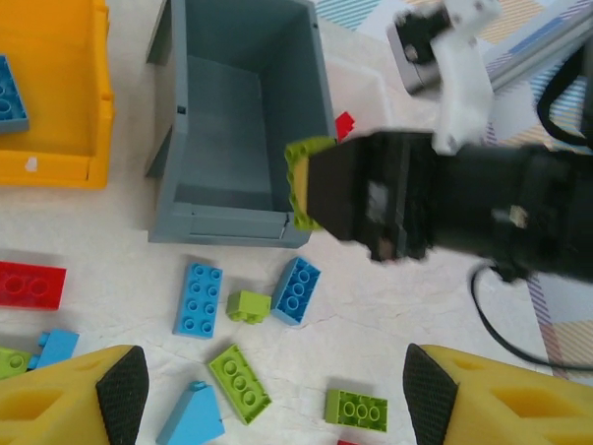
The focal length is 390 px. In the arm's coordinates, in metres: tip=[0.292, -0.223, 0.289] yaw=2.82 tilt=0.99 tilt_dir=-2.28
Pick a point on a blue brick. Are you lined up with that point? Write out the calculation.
Blue brick: at (299, 280)
Going straight down, the gripper lands at: (105, 387)
Offset right in the image ~ 0.167 m
Offset up in the image ~ 0.103 m
Image right, in the arm's axes = (cos(yaw), sin(yaw)) = (cos(2.82), sin(2.82)) = (-0.949, 0.316)
Image up, in the arm's axes = (-sin(yaw), cos(yaw)) = (-0.316, -0.949)
Move = offset right * image right + offset up * image up = 0.167 * (-0.949, 0.316) + 0.103 * (-0.316, -0.949) = (-0.191, -0.045) m
New position = tip + move = (0.292, -0.223) + (-0.191, -0.045) = (0.101, -0.268) m
Length of the move = sqrt((-0.191)**2 + (-0.045)**2) = 0.196 m
Lined up (within 0.02 m)? 0.196 >= 0.02, so no
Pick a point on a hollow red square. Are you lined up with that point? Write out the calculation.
Hollow red square: at (17, 286)
Going straight down, the gripper lands at: (105, 387)
Offset right in the image ~ -0.076 m
Offset up in the image ~ 0.066 m
Image right, in the arm's axes = (cos(yaw), sin(yaw)) = (cos(2.82), sin(2.82)) = (-0.949, 0.316)
Image up, in the arm's axes = (-sin(yaw), cos(yaw)) = (-0.316, -0.949)
Move = offset right * image right + offset up * image up = -0.076 * (-0.949, 0.316) + 0.066 * (-0.316, -0.949) = (0.051, -0.087) m
New position = tip + move = (0.292, -0.223) + (0.051, -0.087) = (0.343, -0.310) m
Length of the move = sqrt(0.051**2 + (-0.087)**2) = 0.101 m
Lined up (within 0.02 m)? 0.101 >= 0.02, so no
